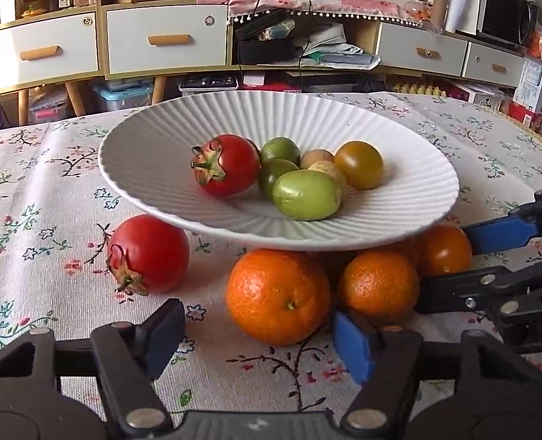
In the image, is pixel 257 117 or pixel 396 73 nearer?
pixel 257 117

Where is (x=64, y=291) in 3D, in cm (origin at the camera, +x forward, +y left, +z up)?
(16.2, 10.1, -3.5)

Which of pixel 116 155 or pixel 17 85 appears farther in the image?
pixel 17 85

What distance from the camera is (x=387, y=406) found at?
0.06m

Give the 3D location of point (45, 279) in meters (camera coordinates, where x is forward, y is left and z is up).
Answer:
(0.165, 0.115, -0.030)

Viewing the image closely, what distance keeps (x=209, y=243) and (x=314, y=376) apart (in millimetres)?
94

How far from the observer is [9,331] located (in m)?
0.14

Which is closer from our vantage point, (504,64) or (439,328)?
(439,328)

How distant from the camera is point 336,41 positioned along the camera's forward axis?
1.20 m

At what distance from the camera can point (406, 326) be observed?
0.534ft

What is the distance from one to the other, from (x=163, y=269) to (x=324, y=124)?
7.25 inches

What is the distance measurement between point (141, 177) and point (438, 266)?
158mm

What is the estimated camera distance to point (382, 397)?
2.62 inches

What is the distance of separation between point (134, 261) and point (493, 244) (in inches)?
7.03

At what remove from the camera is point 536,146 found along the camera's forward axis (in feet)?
1.30

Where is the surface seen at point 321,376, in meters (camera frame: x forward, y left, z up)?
(0.143, -0.021, -0.063)

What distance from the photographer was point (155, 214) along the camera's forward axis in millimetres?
140

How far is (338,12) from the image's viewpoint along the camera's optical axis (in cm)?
110.8

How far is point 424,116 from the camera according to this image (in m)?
0.41

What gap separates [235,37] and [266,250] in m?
1.07

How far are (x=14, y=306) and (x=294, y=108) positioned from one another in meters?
0.24

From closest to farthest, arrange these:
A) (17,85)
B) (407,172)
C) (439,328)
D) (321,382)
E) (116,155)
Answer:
(321,382) → (439,328) → (116,155) → (407,172) → (17,85)

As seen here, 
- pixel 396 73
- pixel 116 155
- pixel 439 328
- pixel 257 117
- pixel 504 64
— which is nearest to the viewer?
pixel 439 328
